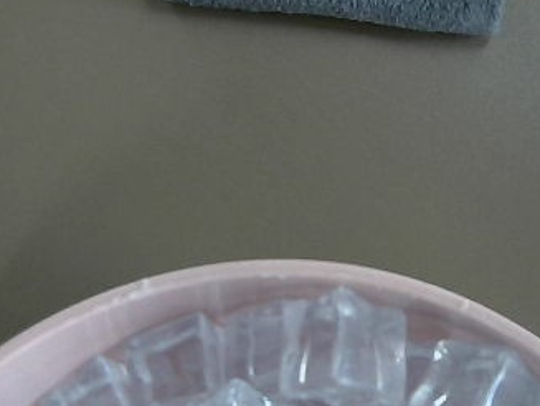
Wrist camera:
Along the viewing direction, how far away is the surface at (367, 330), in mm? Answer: Roughly 172 millimeters
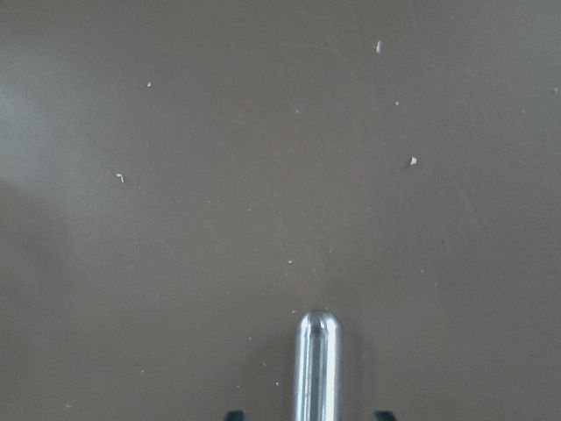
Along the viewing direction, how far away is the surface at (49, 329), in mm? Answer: Roughly 250 millimeters
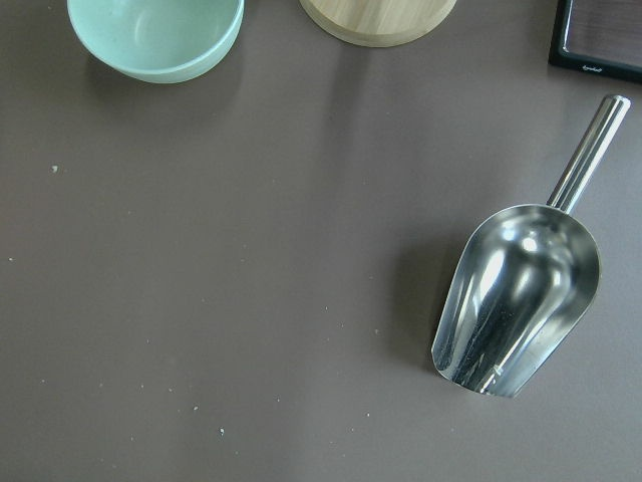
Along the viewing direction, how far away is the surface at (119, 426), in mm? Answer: Roughly 359 millimeters
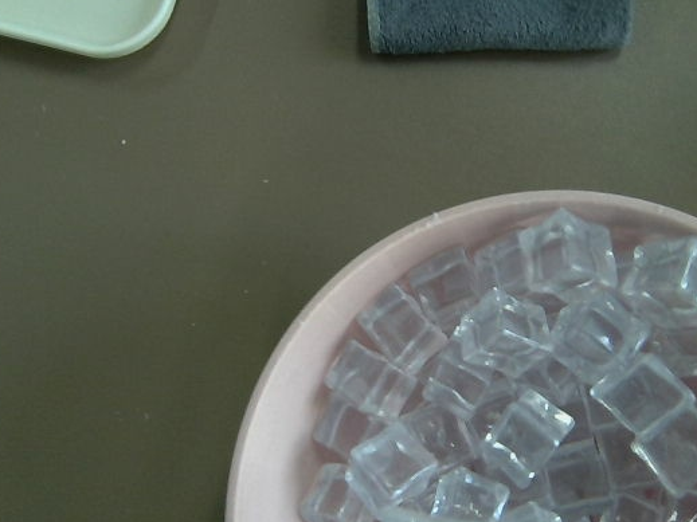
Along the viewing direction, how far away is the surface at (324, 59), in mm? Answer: Roughly 310 millimeters
